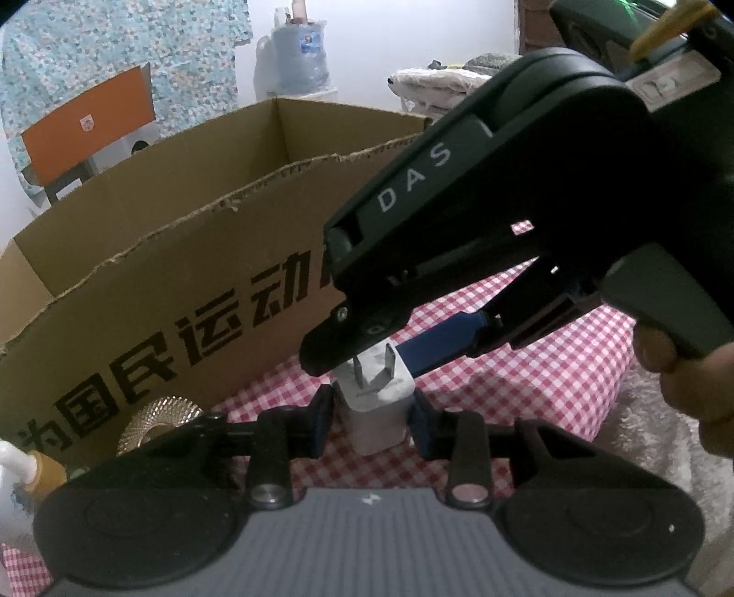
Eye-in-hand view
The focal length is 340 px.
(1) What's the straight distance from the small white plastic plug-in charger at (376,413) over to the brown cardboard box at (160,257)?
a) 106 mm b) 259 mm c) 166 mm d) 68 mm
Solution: a
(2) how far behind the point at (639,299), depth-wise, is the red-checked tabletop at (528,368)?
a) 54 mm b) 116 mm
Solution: b
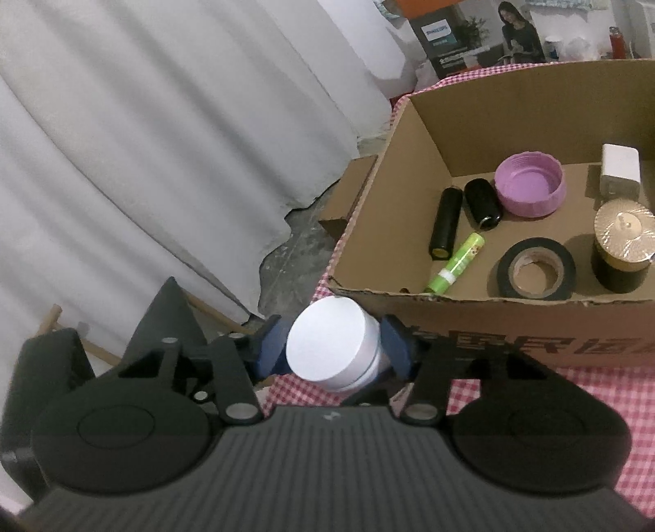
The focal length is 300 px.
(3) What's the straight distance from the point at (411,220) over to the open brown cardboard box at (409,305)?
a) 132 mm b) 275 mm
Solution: a
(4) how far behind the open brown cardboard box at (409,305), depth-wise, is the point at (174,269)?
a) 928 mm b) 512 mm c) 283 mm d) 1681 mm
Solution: a
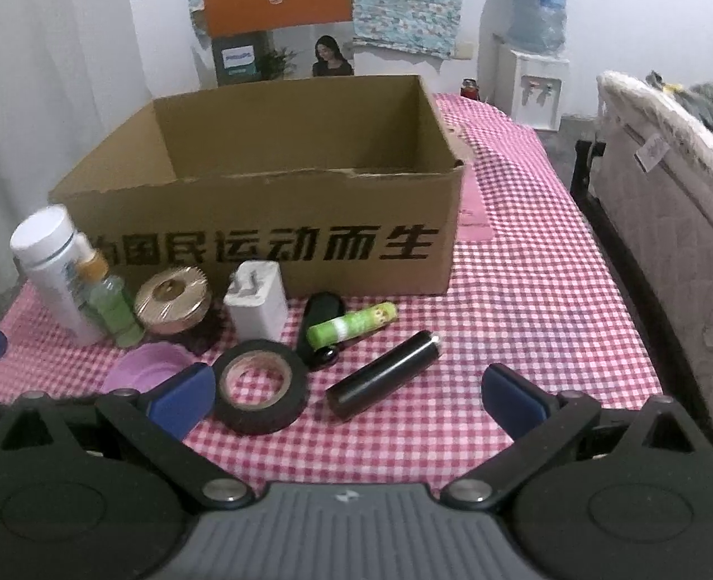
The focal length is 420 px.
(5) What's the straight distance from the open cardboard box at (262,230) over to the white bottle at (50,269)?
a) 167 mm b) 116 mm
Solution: a
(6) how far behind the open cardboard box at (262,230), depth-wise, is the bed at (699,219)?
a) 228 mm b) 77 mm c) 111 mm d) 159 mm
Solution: d
